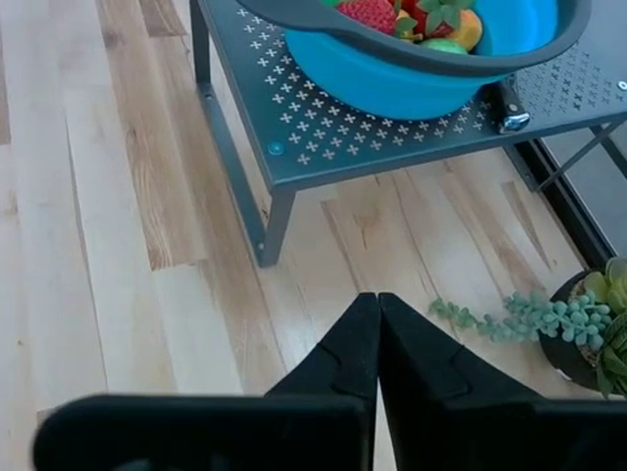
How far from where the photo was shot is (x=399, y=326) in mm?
83

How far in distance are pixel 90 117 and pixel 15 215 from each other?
111 mm

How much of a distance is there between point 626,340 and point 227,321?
293mm

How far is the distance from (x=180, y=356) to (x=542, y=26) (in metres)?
0.33

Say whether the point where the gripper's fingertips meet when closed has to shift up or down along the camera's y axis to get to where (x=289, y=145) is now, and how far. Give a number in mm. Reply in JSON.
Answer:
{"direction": "up", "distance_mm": 72}

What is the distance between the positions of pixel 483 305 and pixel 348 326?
0.34 m

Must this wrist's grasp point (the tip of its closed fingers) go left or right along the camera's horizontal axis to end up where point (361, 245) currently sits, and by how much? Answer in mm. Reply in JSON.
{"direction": "right", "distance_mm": 27}

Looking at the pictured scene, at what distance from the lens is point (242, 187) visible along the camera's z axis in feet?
1.29

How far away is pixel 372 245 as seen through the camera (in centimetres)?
38.9

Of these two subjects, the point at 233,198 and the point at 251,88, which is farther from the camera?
the point at 233,198

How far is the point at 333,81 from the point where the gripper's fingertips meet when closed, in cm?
17.4

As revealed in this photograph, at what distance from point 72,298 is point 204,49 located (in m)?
0.25

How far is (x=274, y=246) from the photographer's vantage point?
1.074 ft

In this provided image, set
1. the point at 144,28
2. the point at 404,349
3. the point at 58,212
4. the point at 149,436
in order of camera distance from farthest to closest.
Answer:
the point at 144,28 → the point at 58,212 → the point at 404,349 → the point at 149,436

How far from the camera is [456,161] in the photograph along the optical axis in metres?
0.45

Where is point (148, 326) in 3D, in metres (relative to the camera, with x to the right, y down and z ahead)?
(-0.124, 0.069, 0.326)

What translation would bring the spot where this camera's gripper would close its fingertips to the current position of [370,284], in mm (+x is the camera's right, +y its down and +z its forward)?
(33, 24, 263)

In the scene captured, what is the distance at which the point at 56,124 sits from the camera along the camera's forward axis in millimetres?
391

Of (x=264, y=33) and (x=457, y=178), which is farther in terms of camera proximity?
(x=457, y=178)

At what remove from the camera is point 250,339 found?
33.4 centimetres

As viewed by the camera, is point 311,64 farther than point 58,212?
No

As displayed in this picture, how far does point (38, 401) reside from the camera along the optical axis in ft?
0.96

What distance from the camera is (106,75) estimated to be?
425 mm

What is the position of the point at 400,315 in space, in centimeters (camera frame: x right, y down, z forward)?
(1.8, 1.7, 8.8)

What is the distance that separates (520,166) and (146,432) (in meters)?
0.50

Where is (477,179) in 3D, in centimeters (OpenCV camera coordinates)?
(17.7, -6.0, 44.6)

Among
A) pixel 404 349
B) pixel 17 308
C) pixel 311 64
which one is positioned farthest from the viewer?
pixel 17 308
